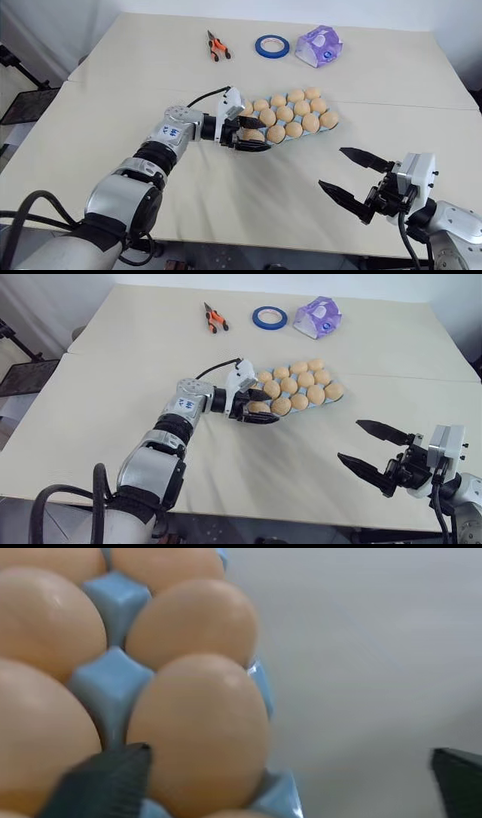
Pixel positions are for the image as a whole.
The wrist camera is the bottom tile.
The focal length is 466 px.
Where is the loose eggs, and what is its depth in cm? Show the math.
Pixel: (191, 620)
Opposite edges: (132, 626), (256, 621)
Size in pixels = sqrt((256 - 132)^2 + (626 - 621)^2) = 124 px
Real size: about 4.0 cm
Depth = focal length * real size / size in pixels = 466 * 4.0 / 124 = 15.0 cm
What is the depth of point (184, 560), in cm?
17.4
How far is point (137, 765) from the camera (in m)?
0.095
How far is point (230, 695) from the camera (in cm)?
11.7
